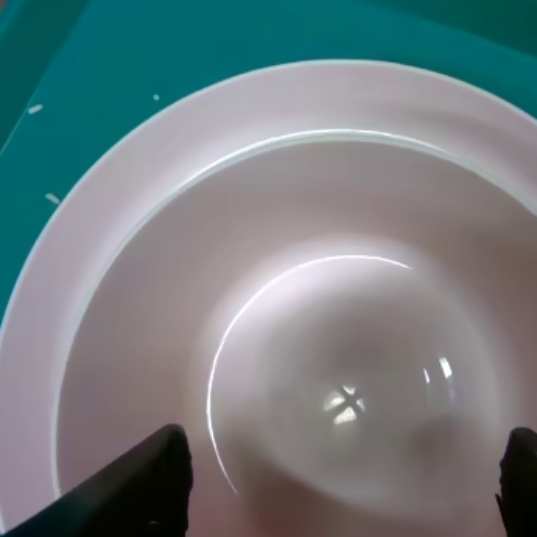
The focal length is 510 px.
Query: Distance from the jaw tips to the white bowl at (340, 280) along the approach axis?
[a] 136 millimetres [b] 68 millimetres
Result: [b] 68 millimetres
